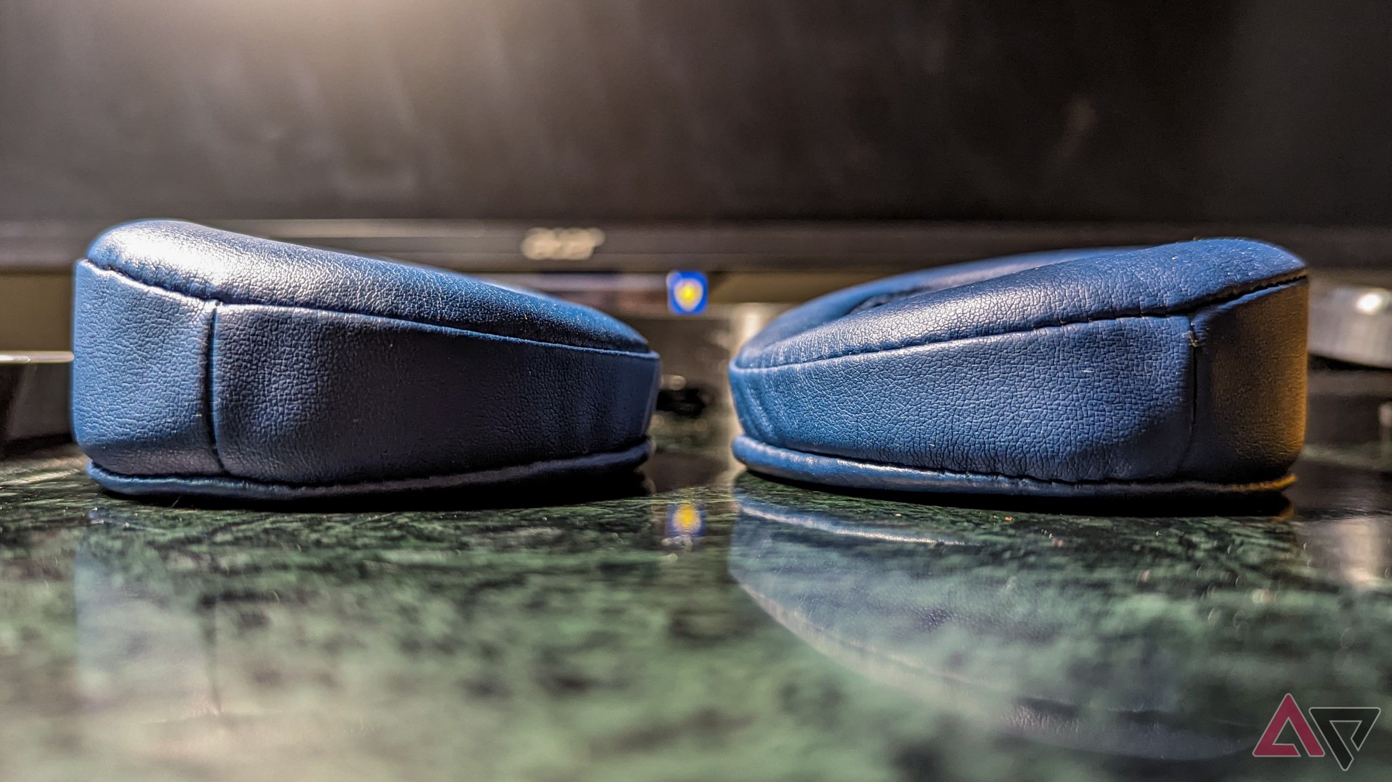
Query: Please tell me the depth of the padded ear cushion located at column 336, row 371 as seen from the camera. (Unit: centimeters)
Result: 13.6
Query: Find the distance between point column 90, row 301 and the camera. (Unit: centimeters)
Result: 14.4
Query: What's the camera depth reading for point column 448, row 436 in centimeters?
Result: 14.5
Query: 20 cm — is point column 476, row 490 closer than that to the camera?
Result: yes
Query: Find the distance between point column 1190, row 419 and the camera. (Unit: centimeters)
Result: 13.7
